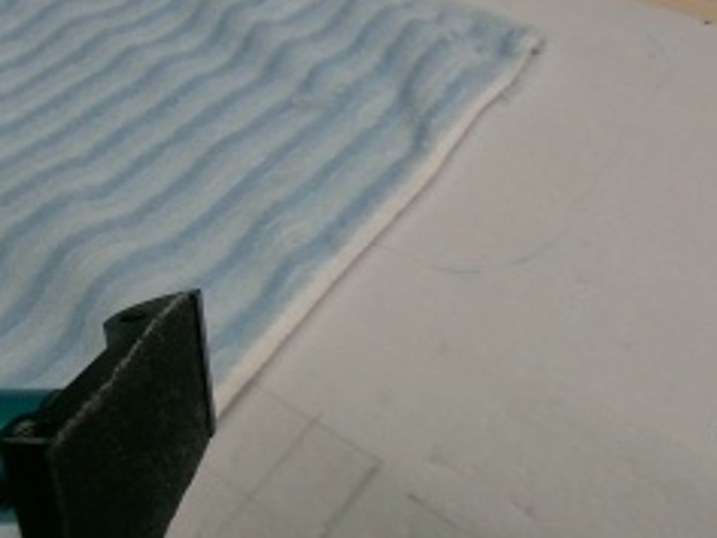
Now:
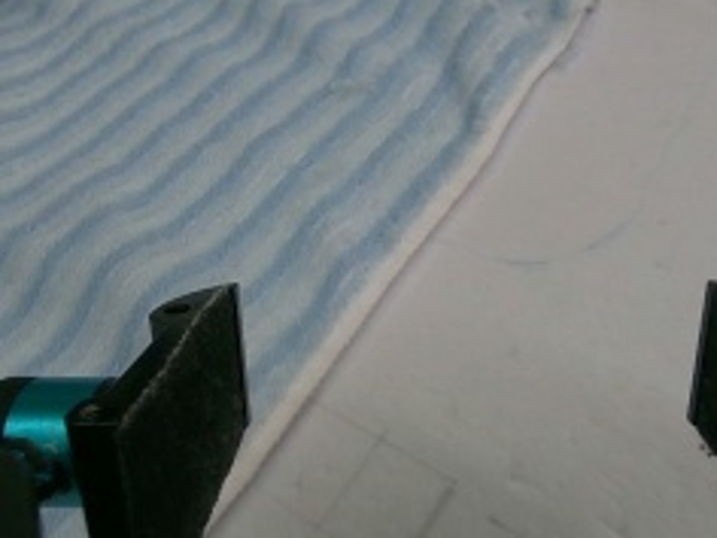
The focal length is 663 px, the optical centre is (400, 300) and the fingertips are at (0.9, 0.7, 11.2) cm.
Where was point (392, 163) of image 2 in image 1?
[344, 173]
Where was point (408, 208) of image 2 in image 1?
[356, 215]
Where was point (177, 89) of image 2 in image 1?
[145, 92]
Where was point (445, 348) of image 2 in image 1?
[380, 342]
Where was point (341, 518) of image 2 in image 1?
[272, 490]
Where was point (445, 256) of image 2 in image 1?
[386, 261]
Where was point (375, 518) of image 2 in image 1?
[303, 491]
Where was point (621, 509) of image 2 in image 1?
[529, 491]
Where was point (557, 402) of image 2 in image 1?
[479, 395]
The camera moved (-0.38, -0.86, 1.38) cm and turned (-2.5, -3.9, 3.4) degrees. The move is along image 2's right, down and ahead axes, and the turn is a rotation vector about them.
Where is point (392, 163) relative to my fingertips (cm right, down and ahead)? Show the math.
Match in image 1: (344, 173)
Lens distortion: small
Corrected for the turn = (344, 173) rotated by (2.5, 3.9, -3.4) degrees = (381, 146)
Disparity in y = 146 - 163 = -17 px
Pixels from centre = 146 - 300 = -154 px
Depth = (focal length * move down - pixels from centre * move ahead) / disparity = (663 * (-0.86) - (-154) * 1.38) / (-17) = (-570.18 - (-212.52)) / (-17) = -357.66 / (-17) = 21.0 cm
Right of the camera = (x - centre x) * depth / focal length = (392 - 400) * 21.0 / 663 = -0.3 cm
Down from the camera = (y - centre y) * depth / focal length = (163 - 300) * 21.0 / 663 = -4.3 cm
From the fingertips = (right, down, depth) - fingertips = (-0.3, -4.3, 21.0) - (0.9, 0.7, 11.2) = (-1.2, -5.0, 9.8) cm
Would the fingertips close on that exact spot? no
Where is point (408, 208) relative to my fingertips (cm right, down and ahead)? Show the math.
Match in image 1: (356, 215)
Lens distortion: small
Corrected for the turn = (356, 215) rotated by (2.5, 3.9, -3.4) degrees = (395, 187)
Disparity in y = 187 - 208 = -21 px
Pixels from centre = 187 - 300 = -113 px
Depth = (focal length * move down - pixels from centre * move ahead) / disparity = (663 * (-0.86) - (-113) * 1.38) / (-21) = (-570.18 - (-155.94)) / (-21) = -414.24 / (-21) = 19.7 cm
Right of the camera = (x - centre x) * depth / focal length = (408 - 400) * 19.7 / 663 = 0.2 cm
Down from the camera = (y - centre y) * depth / focal length = (208 - 300) * 19.7 / 663 = -2.7 cm
From the fingertips = (right, down, depth) - fingertips = (0.2, -2.7, 19.7) - (0.9, 0.7, 11.2) = (-0.7, -3.4, 8.5) cm
Would the fingertips close on that exact spot? no
